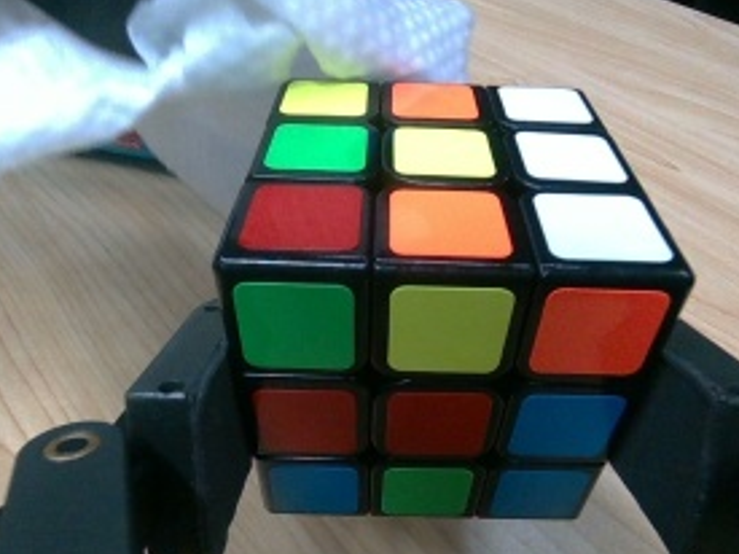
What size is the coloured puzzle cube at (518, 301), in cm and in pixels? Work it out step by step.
Real size ≈ 5.7 cm
Opposite edges: (220, 296), (680, 304)
Size in the image = √((680 − 220)² + (304 − 296)²) = 460 px
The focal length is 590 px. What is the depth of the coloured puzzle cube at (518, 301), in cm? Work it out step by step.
Distance = focal length × real size / size in the image = 590 × 5.7 / 460 = 7.3 cm
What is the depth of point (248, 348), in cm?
7.7
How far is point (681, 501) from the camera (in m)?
0.07
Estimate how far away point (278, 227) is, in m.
0.07
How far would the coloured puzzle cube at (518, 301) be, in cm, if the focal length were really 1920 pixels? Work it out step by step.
Distance = focal length × real size / size in the image = 1920 × 5.7 / 460 = 23.8 cm
